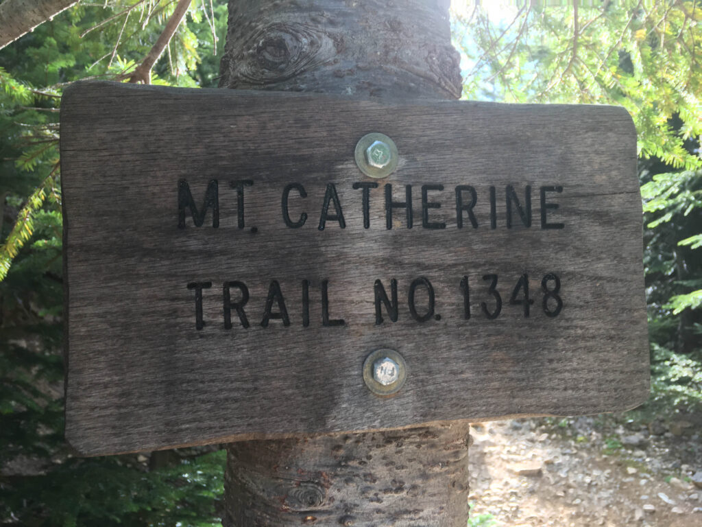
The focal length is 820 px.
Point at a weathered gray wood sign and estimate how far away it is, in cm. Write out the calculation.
Position in the image: (343, 264)
Endpoints: (65, 272), (638, 260)
Size in pixels = sqrt((638 - 65)^2 + (272 - 260)^2) = 573 px
Physical size: about 32.7 cm
Depth = focal length * physical size / size in pixels = 820 * 32.7 / 573 = 46.8 cm
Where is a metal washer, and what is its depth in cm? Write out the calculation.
Position in the image: (364, 162)
Endpoints: (363, 136), (387, 175)
Size in pixels = sqrt((387 - 363)^2 + (175 - 136)^2) = 46 px
Physical size: about 2.7 cm
Depth = focal length * physical size / size in pixels = 820 * 2.7 / 46 = 48.1 cm
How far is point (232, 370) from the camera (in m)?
0.452
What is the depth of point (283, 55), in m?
0.516
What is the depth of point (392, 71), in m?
0.521
